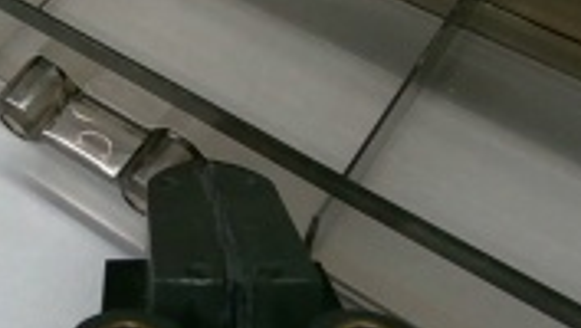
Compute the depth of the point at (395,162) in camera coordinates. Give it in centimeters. approximately 13.1 centimeters
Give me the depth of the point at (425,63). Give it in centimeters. approximately 14.2 centimeters
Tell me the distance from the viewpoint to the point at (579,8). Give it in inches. approximately 5.3 inches
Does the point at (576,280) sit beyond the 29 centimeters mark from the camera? no
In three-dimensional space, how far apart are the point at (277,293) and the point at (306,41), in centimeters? approximately 7.9 centimeters
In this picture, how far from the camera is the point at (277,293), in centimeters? approximately 7.4 centimeters
